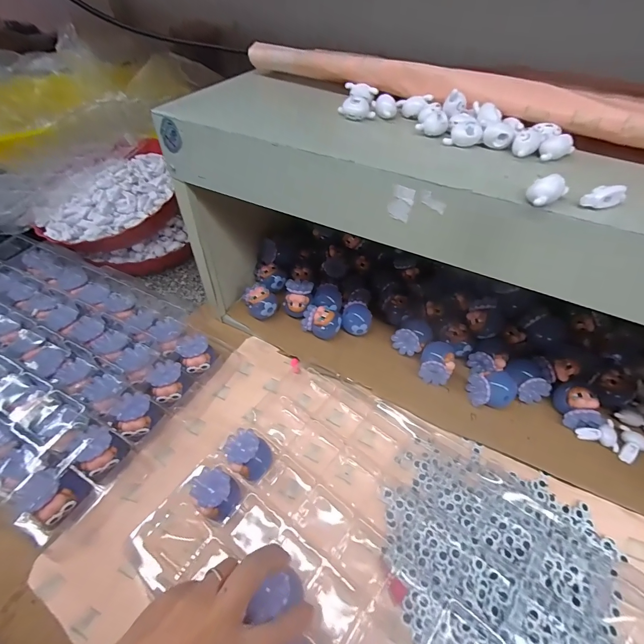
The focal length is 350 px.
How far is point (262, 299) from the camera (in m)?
0.486
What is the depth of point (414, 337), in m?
0.456
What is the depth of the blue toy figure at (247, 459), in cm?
36.2
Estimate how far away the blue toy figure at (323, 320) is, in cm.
48.7
